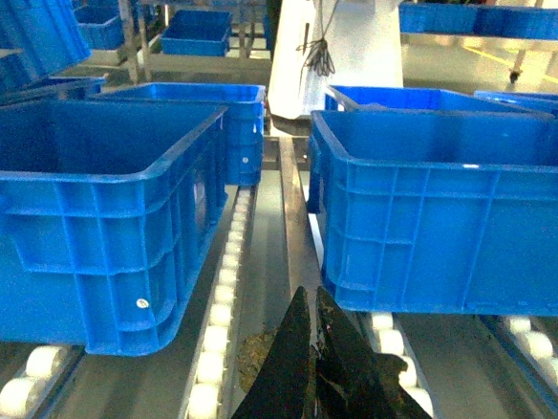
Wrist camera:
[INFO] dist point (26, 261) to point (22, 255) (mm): 5
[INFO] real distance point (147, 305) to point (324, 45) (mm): 1258
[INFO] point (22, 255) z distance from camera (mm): 287
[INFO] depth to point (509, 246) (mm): 375
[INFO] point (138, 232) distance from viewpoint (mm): 290
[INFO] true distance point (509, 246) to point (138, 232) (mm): 341
